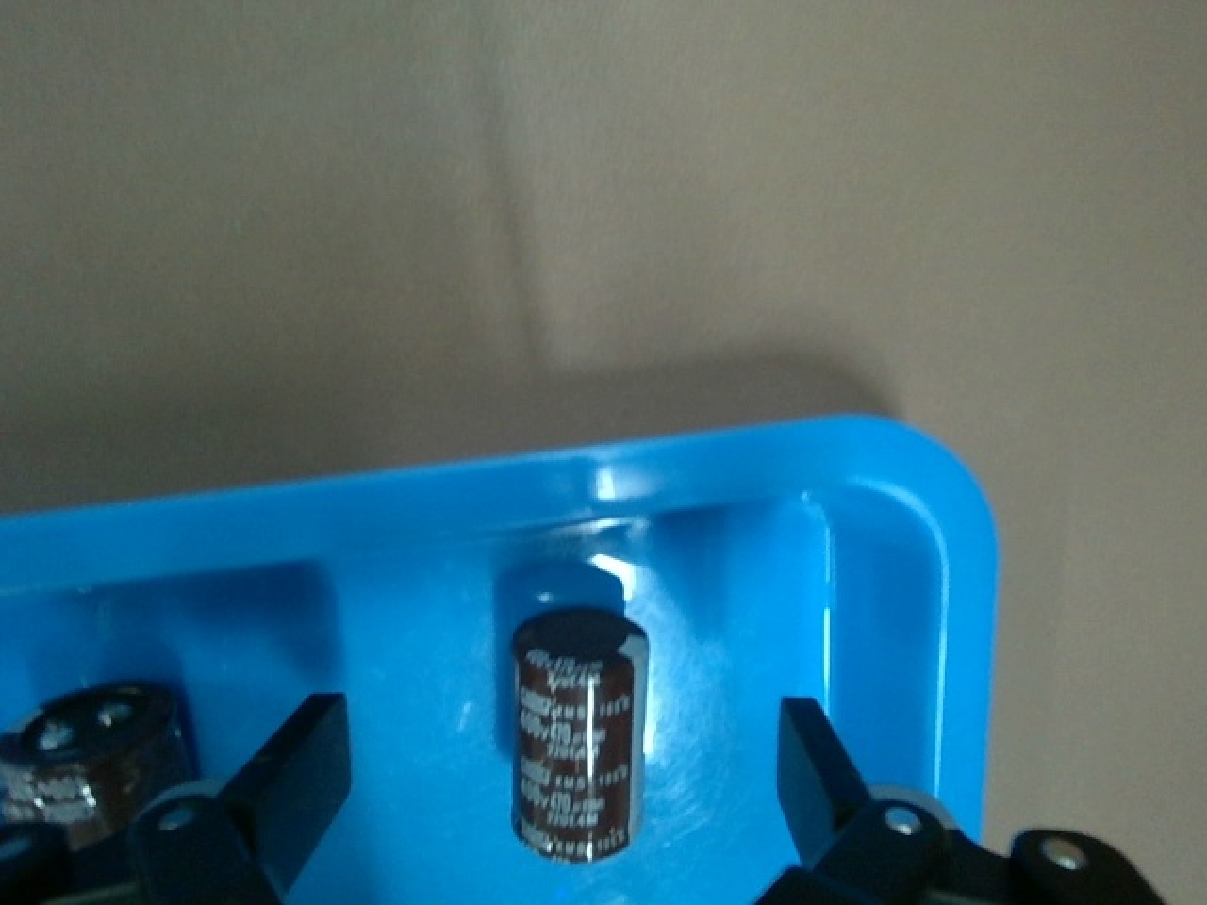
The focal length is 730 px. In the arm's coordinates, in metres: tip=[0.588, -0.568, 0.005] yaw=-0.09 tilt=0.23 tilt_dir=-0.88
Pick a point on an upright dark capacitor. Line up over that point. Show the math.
Upright dark capacitor: at (581, 728)
Spot straight below the gripper: (563, 736)
Error right in the picture ~ 0.003 m
Error up in the picture ~ 0.013 m
Picture right, in the arm's axes = (cos(yaw), sin(yaw)) = (cos(-0.09), sin(-0.09)) = (0.996, -0.090)
Picture up, in the arm's axes = (-sin(yaw), cos(yaw)) = (0.090, 0.996)
Move = error right * picture right + error up * picture up = 0.003 * (0.996, -0.090) + 0.013 * (0.090, 0.996) = (0.004, 0.013) m
New position = tip + move = (0.588, -0.568) + (0.004, 0.013) = (0.592, -0.555) m
Distance to move = sqrt(0.004**2 + 0.013**2) = 0.014 m
Already lined up (within 0.02 m)? 0.014 < 0.02, so yes
